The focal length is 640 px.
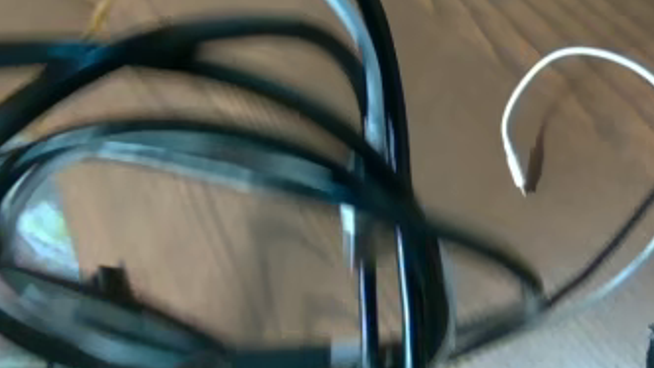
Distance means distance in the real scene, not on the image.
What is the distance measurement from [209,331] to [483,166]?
27.8 centimetres

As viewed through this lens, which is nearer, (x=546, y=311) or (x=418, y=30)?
(x=546, y=311)

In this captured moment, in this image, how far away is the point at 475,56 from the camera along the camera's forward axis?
1.329ft

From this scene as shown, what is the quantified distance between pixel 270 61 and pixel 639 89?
1.105 feet

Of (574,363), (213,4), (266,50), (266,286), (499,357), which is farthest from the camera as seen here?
(213,4)

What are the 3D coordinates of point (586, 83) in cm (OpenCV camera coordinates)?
(14.6, -5.7, 34.2)

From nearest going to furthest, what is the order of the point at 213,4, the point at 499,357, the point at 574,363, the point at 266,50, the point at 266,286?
the point at 574,363 → the point at 499,357 → the point at 266,286 → the point at 266,50 → the point at 213,4

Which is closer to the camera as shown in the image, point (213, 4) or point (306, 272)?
point (306, 272)

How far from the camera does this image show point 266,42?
583mm

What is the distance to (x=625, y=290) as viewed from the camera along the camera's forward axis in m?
0.30

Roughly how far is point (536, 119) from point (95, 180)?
1.824 ft

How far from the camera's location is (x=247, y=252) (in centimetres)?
52.9

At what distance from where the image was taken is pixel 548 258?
13.14 inches

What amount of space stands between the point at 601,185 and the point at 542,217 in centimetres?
3.7

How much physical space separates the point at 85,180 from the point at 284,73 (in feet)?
1.12

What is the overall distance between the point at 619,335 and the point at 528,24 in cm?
19.3

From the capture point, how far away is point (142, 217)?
0.67m

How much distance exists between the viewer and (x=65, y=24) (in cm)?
86.4

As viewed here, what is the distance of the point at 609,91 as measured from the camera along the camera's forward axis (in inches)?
12.99

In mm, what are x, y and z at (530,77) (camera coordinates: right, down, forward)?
(123, -64, 370)

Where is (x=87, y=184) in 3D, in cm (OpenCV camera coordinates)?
(-26.8, 0.0, 77.5)

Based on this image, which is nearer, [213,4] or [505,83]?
[505,83]

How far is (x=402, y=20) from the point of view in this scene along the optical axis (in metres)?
0.46
